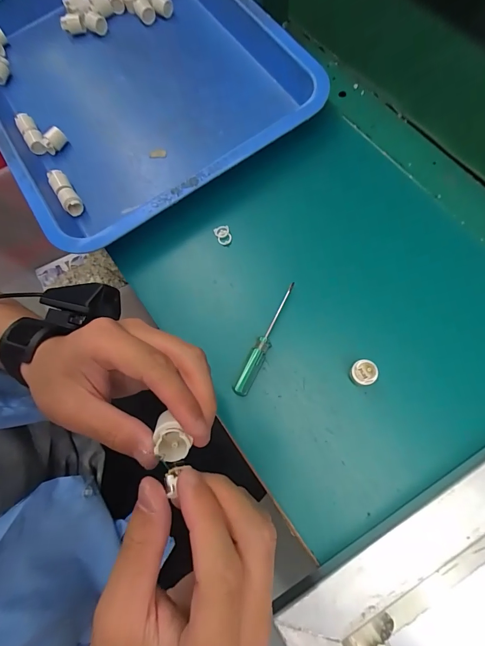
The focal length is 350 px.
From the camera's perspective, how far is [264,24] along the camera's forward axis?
421 millimetres

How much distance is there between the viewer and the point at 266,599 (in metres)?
0.155

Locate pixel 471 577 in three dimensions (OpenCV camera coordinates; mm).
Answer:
(176, 195, 267)

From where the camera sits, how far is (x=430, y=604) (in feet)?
0.867

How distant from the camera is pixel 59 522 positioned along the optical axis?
0.321 m

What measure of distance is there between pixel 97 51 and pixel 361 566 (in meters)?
0.674

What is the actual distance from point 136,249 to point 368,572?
37.7 cm

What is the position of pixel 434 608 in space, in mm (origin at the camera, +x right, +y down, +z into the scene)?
(145, 216, 263)

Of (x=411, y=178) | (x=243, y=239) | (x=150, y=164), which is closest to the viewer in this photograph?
(x=411, y=178)

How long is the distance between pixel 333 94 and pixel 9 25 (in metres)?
0.464

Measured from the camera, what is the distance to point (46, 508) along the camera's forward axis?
1.029ft

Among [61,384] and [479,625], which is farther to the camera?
[479,625]

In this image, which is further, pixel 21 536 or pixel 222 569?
pixel 21 536

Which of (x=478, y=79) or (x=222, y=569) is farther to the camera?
(x=478, y=79)

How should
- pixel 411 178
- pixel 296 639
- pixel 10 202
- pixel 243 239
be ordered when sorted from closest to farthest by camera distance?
pixel 296 639, pixel 411 178, pixel 243 239, pixel 10 202

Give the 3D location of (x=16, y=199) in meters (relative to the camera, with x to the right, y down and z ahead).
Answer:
(-0.612, -0.334, 0.944)

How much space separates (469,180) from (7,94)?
22.85 inches

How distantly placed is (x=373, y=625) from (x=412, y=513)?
88mm

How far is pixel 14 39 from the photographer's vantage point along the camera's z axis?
498 mm

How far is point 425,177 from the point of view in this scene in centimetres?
36.5

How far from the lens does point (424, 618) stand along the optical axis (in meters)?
0.262

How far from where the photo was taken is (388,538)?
0.262 m

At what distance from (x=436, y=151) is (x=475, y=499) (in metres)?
0.337
